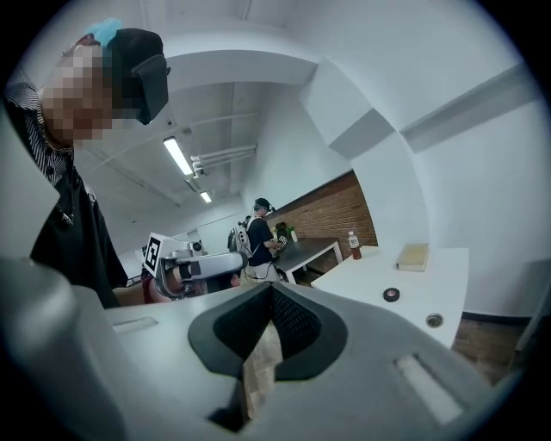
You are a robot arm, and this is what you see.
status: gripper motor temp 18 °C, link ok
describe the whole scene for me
Fisheye view of a white-walled room with ceiling lights, with dark gripper jaws in the foreground. A person with a blurred face and a dark head-mounted device is close on the left, and someone wearing a backpack stands further back near a dark-topped table. On the right, a white table holds a bottle, a book-like item and a small dark ring-shaped object.
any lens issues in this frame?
Strong fisheye distortion, dark vignetted corners
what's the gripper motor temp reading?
The gripper motor temp is 18 °C.
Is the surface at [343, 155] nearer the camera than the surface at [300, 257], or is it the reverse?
the surface at [343, 155]
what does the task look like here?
Unclear, maybe collecting handheld gripper data
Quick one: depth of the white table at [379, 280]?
around 1.8 feet
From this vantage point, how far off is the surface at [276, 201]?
around 8.1 feet
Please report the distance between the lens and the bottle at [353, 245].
around 2.8 feet
